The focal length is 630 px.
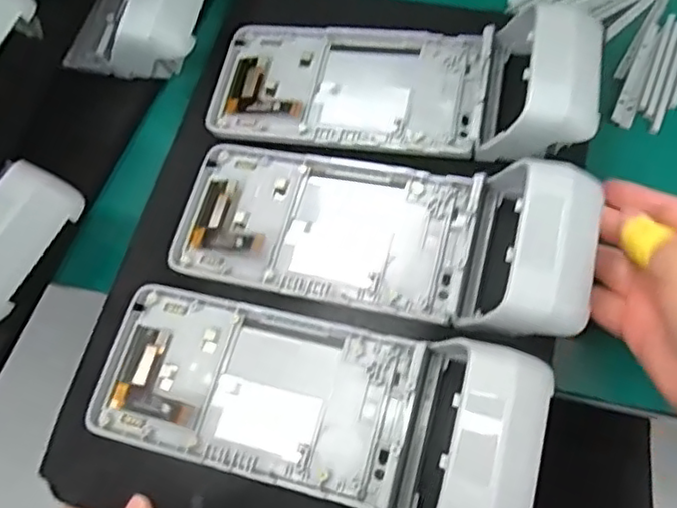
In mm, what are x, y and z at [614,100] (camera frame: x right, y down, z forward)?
(172, -96, 374)

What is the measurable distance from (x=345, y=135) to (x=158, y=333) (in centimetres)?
15.1

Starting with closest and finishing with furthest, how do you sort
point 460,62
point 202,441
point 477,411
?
point 477,411, point 202,441, point 460,62

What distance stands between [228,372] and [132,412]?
0.053 meters

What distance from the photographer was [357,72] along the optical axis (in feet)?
1.270

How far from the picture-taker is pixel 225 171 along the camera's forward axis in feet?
1.240

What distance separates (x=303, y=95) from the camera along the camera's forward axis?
38.7cm

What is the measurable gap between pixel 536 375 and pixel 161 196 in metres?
0.243

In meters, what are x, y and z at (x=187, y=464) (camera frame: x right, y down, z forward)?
(-0.073, 0.103, 0.322)

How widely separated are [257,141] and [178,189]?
0.179 ft

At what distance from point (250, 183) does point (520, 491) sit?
221 mm

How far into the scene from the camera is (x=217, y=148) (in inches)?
15.10

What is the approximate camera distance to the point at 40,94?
1.275 ft

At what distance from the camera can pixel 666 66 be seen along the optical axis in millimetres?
378

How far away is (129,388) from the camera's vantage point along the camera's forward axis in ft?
1.121

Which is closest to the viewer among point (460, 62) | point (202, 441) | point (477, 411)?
point (477, 411)

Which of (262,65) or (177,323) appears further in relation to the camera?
(262,65)

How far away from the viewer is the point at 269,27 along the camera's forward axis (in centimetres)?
41.5

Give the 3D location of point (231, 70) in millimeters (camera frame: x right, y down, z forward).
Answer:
(-66, -117, 404)

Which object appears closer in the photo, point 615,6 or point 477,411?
point 477,411

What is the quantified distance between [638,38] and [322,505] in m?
0.336

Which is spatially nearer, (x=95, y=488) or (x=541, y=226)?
(x=541, y=226)

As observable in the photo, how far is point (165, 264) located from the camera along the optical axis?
0.364m
